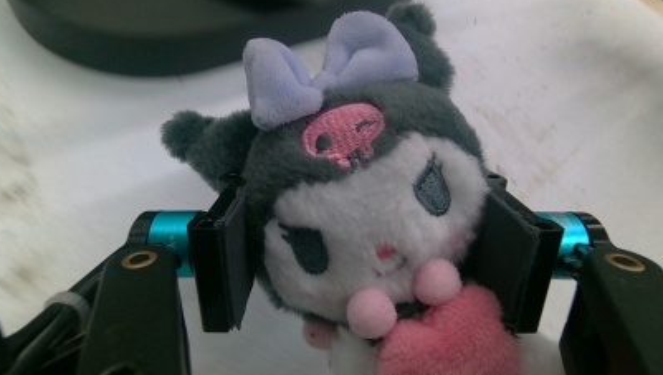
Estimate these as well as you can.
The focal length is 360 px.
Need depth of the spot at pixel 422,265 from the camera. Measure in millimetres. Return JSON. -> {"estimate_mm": 80}
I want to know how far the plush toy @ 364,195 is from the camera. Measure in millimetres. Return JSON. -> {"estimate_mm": 81}
